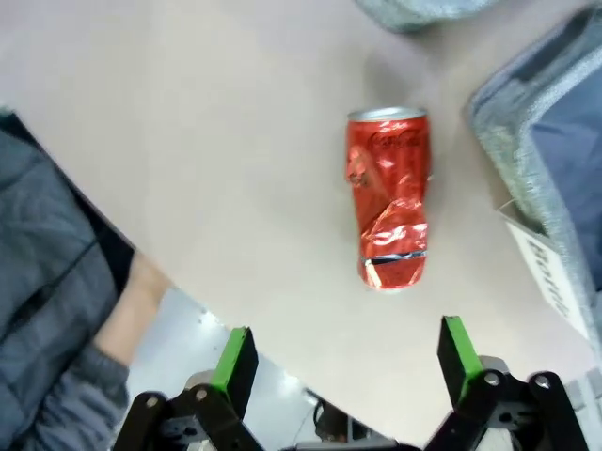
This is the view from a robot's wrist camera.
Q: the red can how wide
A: 1.8 inches.
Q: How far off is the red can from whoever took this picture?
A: 7.8 inches.
